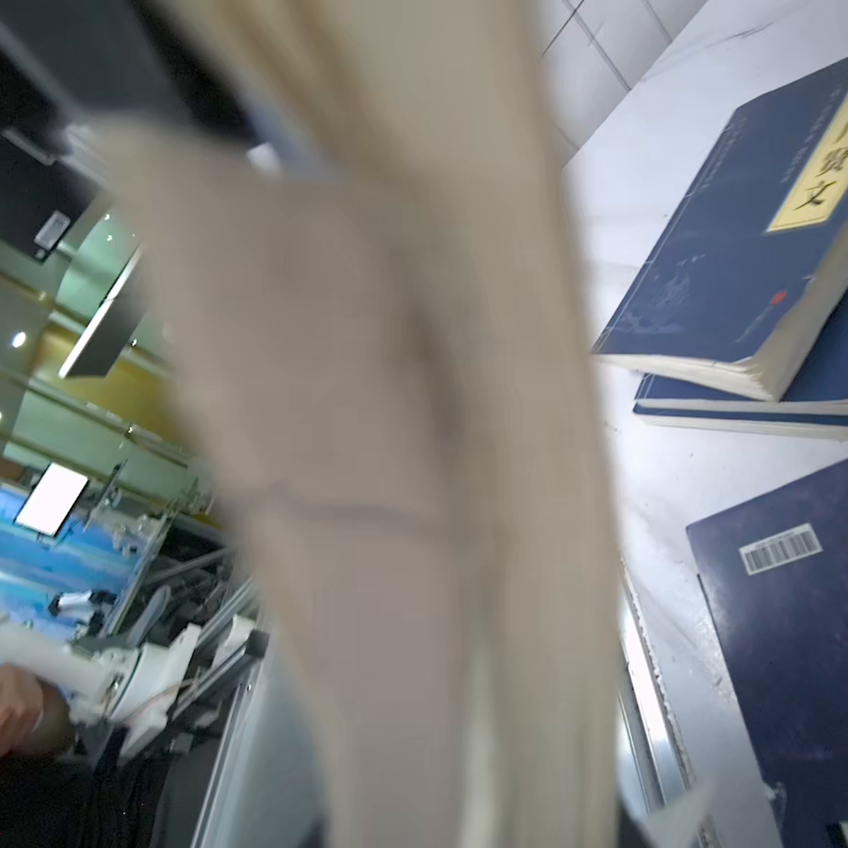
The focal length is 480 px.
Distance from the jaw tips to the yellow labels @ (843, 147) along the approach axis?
7.8 in
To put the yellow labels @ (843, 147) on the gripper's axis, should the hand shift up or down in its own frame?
up
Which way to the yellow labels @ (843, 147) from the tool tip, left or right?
right
